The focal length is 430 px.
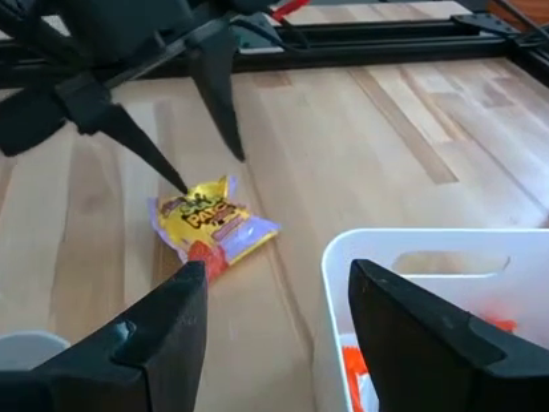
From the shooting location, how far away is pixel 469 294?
227 millimetres

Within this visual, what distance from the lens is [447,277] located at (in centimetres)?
22.0

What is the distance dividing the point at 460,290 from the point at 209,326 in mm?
135

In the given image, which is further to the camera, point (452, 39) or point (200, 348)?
point (452, 39)

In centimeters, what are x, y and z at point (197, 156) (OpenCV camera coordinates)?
(-6.4, -4.1, 35.6)

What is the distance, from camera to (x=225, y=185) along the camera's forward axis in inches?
12.18

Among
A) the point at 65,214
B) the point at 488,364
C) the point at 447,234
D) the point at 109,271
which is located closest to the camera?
the point at 488,364

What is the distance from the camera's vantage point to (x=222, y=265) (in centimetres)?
26.9

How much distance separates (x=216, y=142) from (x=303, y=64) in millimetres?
166

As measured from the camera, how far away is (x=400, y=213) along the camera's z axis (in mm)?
326

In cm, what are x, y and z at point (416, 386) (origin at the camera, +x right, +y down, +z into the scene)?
(2.5, 3.2, 7.8)

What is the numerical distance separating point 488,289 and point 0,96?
0.44 meters

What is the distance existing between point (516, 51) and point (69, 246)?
522 mm

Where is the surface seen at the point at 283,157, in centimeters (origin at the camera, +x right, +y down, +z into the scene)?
(0.7, -4.0, 36.4)

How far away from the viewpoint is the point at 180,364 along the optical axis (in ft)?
0.24

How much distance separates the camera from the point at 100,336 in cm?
6.5

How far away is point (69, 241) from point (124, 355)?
0.818ft

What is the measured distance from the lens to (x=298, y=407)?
0.22 m

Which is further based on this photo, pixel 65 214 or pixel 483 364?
pixel 65 214

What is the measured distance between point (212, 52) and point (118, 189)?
13.3 cm

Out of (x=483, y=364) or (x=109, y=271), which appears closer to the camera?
(x=483, y=364)

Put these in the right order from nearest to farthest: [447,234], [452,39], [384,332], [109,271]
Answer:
[384,332]
[447,234]
[109,271]
[452,39]

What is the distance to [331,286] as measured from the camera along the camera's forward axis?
203 mm
